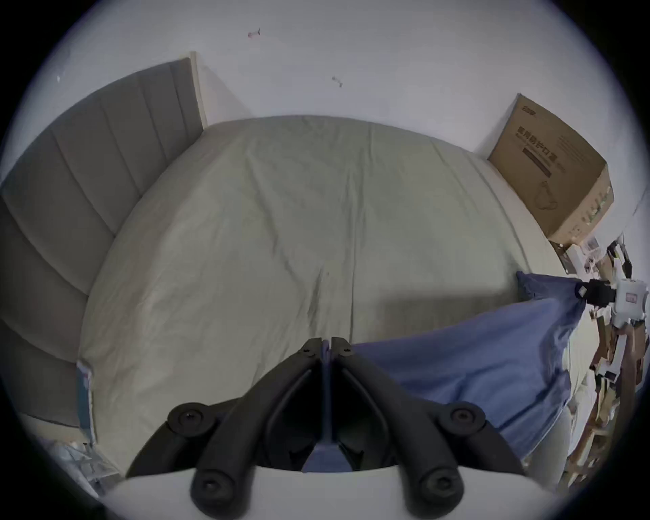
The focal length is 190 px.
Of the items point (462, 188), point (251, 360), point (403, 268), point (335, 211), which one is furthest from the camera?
point (462, 188)

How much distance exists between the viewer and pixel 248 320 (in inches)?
8.88

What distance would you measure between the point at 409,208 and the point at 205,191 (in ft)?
1.442

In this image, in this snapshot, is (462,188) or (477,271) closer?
(477,271)

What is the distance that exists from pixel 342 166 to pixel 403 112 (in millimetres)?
567

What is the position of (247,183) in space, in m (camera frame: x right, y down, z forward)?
(-0.165, -0.165, 0.369)

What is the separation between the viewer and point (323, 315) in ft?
0.782

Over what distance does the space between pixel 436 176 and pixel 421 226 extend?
260 mm

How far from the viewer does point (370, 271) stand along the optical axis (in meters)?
0.278

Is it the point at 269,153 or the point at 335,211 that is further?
the point at 269,153

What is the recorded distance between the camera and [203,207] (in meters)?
0.326

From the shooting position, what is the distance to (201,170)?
0.403 m

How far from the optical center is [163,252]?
0.265 meters

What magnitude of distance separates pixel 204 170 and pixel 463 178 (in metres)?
0.781

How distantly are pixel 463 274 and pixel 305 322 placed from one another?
0.285 m

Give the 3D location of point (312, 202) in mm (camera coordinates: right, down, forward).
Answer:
(-23, -109, 346)

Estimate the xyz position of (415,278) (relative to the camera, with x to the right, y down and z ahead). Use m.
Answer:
(0.141, 0.027, 0.278)

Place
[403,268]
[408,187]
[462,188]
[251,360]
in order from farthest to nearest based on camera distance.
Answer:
[462,188] > [408,187] > [403,268] > [251,360]

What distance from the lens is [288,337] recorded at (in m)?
0.219

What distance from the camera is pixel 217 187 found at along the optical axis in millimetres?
361

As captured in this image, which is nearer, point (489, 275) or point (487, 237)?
point (489, 275)

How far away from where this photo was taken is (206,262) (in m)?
0.263

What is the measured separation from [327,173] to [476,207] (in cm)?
42.1
